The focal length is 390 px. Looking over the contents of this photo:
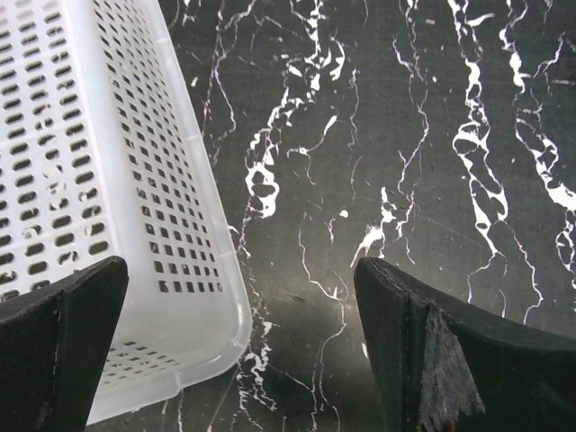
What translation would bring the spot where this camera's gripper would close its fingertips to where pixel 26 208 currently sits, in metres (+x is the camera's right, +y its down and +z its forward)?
(-0.113, -0.023, 0.038)

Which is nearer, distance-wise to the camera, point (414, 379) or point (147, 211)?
point (414, 379)

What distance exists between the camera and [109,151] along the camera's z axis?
193mm

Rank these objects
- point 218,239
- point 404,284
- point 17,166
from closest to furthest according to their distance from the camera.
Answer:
1. point 404,284
2. point 17,166
3. point 218,239

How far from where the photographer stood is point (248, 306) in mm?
272

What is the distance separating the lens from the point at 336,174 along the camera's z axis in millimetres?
297

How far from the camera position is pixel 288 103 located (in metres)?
0.31

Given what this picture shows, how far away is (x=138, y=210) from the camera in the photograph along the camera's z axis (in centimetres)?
19.2

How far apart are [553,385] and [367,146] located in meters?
0.26

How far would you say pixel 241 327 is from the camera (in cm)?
26.8

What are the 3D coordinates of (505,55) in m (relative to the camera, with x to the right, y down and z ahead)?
(0.172, -0.128, 0.321)

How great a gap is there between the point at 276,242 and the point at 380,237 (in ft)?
0.24

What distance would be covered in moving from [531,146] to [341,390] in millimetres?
225

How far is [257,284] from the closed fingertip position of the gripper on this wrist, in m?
0.13

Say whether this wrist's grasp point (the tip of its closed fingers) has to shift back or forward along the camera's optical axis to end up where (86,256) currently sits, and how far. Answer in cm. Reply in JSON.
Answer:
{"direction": "forward", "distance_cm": 3.0}

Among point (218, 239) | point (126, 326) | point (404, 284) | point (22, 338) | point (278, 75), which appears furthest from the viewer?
point (278, 75)

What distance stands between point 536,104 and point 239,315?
10.81 inches

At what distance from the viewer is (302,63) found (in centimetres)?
32.2

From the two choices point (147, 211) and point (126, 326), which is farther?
point (147, 211)

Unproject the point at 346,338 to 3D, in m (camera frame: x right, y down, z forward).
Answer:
(0.039, 0.083, 0.266)

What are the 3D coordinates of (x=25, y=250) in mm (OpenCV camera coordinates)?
(-128, 17, 181)

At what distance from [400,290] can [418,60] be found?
0.27 metres

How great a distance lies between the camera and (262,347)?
26.5cm

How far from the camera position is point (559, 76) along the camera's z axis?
1.037 feet

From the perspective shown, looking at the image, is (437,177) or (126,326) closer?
(126,326)

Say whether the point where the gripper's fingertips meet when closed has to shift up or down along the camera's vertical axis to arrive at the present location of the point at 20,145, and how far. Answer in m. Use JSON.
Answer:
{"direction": "up", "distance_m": 0.056}

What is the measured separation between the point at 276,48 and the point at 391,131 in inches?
4.66
